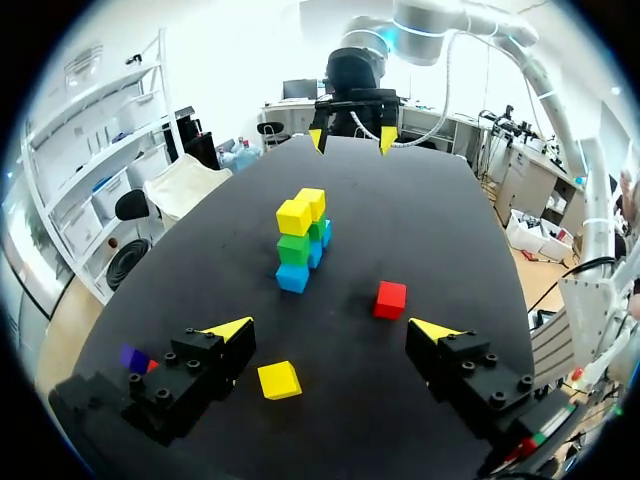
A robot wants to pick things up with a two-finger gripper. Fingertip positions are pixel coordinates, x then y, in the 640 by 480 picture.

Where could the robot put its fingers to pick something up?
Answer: [[367, 300], [409, 309]]

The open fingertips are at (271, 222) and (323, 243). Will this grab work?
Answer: Yes

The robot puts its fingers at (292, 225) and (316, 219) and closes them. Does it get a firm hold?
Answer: No

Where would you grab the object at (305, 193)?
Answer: [[271, 229], [332, 220]]

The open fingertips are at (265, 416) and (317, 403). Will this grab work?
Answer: No

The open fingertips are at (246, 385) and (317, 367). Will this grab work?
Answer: Yes

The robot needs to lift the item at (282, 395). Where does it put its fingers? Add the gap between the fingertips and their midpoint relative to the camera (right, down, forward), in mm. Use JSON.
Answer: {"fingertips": [[258, 388], [308, 376]], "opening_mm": 53, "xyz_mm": [-46, 136, 170]}

